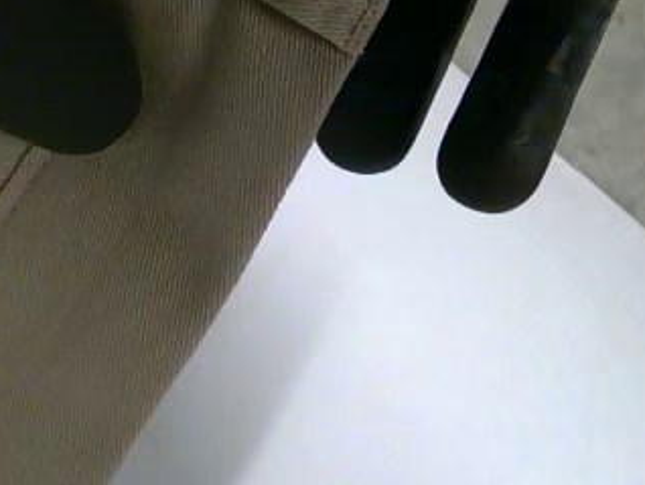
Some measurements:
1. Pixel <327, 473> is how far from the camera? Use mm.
282 mm.
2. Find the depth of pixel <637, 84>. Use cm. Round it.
64 cm.
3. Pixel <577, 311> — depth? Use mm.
493 mm.
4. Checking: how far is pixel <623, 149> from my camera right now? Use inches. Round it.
26 in.
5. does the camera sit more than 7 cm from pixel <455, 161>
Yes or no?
Yes.
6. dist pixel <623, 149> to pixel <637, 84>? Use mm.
55 mm.
